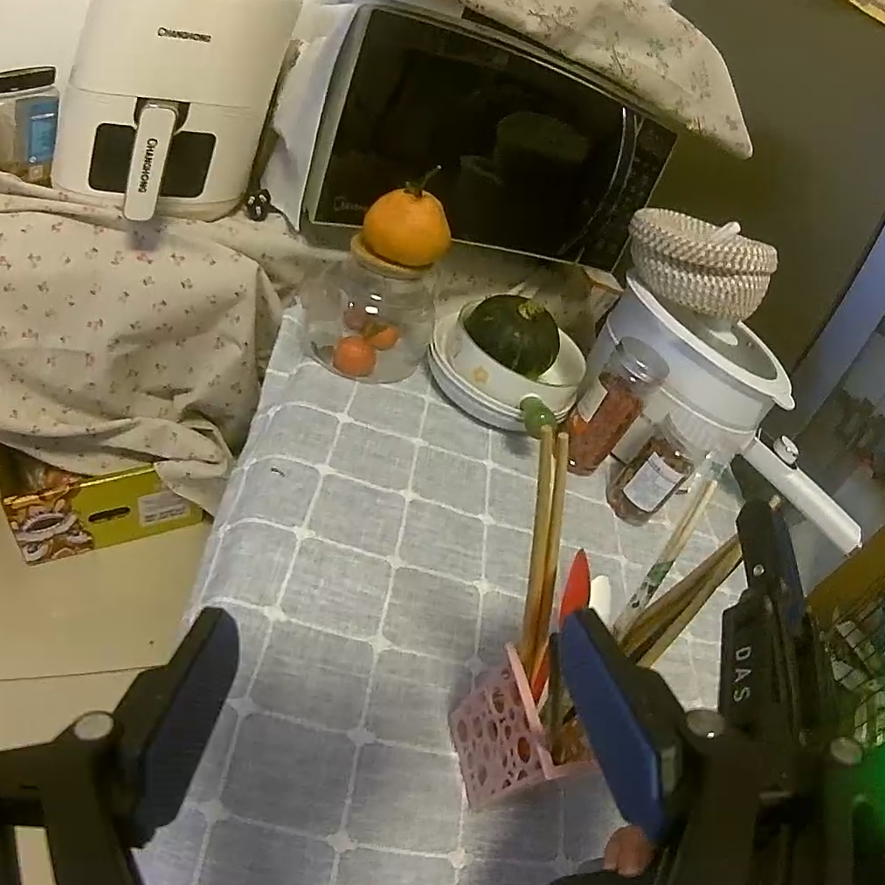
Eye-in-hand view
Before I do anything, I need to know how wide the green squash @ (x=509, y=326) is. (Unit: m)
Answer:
0.097 meters, roughly.
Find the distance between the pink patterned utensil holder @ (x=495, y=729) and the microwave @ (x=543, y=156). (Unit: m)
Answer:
Estimated: 0.572 meters.
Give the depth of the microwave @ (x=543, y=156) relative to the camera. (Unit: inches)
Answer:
Close to 20.3 inches.
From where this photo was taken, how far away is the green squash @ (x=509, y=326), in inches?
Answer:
The depth is 20.3 inches.
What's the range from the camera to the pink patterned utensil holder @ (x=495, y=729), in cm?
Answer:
27.1 centimeters or so.
